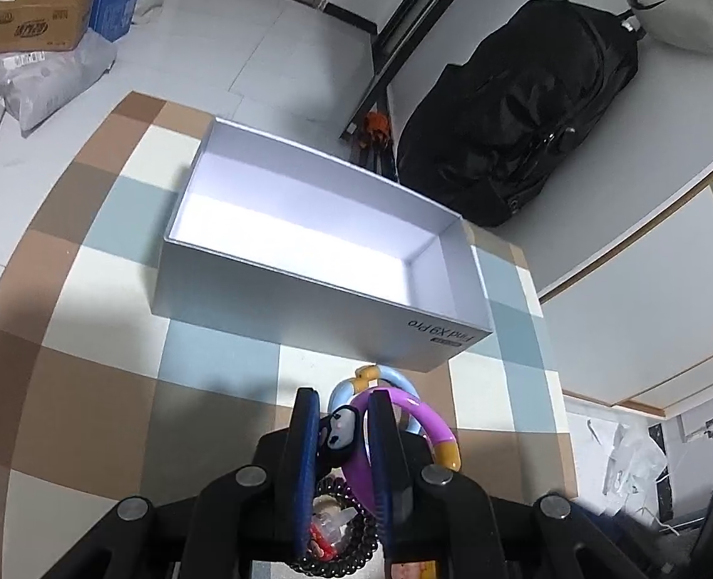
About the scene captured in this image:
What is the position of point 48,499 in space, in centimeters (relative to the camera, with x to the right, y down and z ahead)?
(-13.0, 8.7, 10.5)

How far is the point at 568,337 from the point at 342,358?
564mm

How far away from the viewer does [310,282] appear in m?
0.164

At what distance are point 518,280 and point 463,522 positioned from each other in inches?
14.34

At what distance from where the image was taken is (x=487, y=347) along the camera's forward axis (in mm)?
303

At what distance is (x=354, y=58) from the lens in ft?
5.349

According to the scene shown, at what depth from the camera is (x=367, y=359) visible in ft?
0.759

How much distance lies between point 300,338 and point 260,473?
0.134 metres

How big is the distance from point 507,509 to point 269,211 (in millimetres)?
227

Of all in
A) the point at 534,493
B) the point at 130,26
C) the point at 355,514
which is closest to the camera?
the point at 355,514

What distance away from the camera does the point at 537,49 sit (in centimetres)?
41.1

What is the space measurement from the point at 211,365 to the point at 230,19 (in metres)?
1.717

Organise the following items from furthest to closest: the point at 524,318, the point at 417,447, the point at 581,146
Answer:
1. the point at 581,146
2. the point at 524,318
3. the point at 417,447

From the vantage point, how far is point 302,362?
8.33 inches

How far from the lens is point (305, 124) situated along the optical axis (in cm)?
110.0

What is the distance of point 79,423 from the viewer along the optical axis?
131 millimetres

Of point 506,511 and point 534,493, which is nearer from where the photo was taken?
point 506,511

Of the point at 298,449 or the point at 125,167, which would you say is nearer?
the point at 298,449

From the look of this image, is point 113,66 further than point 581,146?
Yes

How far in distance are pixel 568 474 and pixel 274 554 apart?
318 mm

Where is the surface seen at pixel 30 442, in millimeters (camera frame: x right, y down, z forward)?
(-141, 65, 113)

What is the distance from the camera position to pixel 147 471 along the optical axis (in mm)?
138

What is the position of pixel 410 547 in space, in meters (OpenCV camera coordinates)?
(0.010, 0.047, 0.059)
